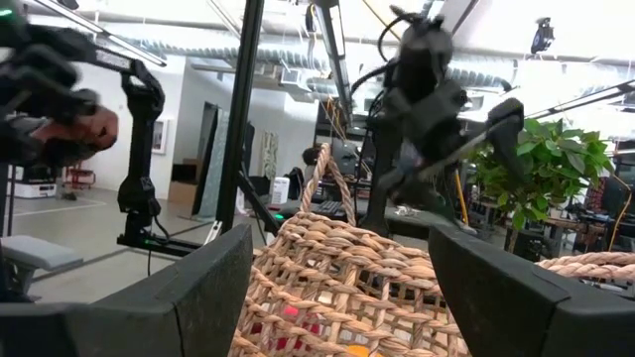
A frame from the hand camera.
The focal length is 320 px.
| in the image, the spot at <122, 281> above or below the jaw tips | below |
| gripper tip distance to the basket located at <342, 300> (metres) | 0.119 |
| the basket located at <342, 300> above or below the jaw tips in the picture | below |
